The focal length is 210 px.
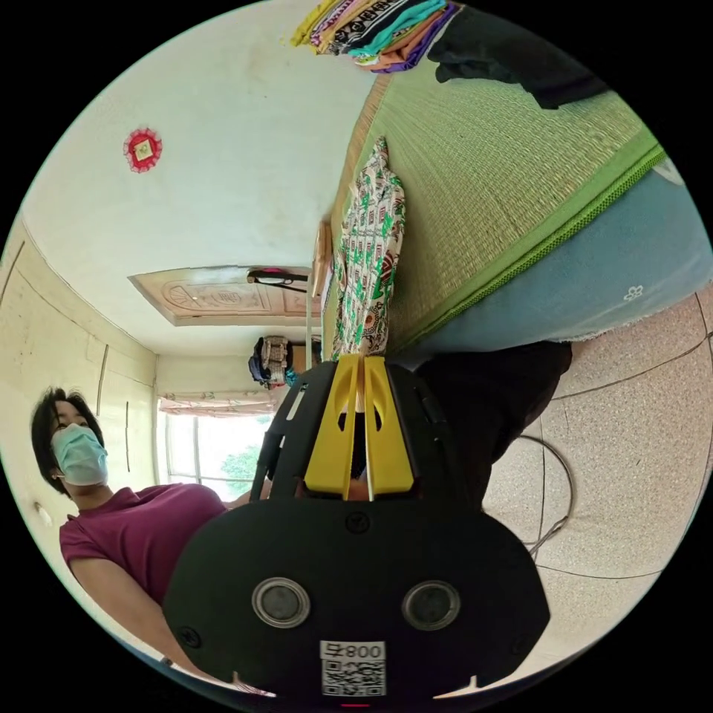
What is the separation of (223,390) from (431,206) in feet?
12.15

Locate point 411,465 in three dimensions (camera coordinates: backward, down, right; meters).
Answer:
(-0.065, 0.035, 0.018)

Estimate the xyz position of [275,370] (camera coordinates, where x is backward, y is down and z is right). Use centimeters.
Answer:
(-254.5, 10.8, -105.5)

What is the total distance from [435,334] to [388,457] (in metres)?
0.20

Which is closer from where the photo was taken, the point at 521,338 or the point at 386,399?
the point at 386,399

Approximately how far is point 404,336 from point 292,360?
2658 millimetres

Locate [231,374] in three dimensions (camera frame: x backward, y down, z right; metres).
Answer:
(-3.098, 0.215, -2.117)

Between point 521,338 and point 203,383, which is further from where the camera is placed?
point 203,383

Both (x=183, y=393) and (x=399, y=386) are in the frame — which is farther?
(x=183, y=393)

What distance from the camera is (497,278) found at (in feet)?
0.47

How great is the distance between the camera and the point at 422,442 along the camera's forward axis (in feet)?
0.23

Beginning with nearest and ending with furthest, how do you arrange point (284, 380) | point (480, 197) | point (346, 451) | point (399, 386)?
point (346, 451), point (399, 386), point (480, 197), point (284, 380)

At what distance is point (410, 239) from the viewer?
27.6 centimetres

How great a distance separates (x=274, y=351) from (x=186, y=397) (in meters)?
1.96

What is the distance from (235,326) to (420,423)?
2571mm

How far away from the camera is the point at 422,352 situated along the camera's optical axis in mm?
289

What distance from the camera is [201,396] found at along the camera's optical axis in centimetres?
286.3

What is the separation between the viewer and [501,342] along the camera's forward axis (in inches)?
7.80

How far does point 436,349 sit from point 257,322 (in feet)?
7.72

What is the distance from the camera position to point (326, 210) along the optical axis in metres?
1.06

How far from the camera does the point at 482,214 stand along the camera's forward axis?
146 mm

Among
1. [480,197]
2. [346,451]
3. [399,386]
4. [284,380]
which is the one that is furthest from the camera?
[284,380]

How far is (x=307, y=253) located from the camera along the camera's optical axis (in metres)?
1.42
